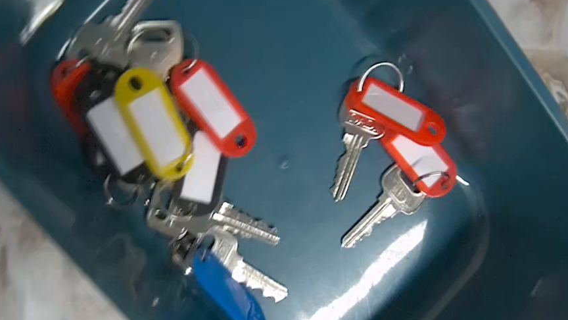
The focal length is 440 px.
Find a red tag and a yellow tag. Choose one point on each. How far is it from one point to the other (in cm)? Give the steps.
Red tag: pixel (210, 105), depth ≈ 20.2 cm
Yellow tag: pixel (148, 110), depth ≈ 19.4 cm
Difference across the image ≈ 2.6 cm
Depth difference = 20.2 − 19.4 = 0.8 cm
Straight-line distance = √(difference across the image² + depth difference²) = √(2.6² + 0.8²) = 2.7 cm
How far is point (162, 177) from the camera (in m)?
0.199
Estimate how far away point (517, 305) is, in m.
0.206
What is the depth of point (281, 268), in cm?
22.0
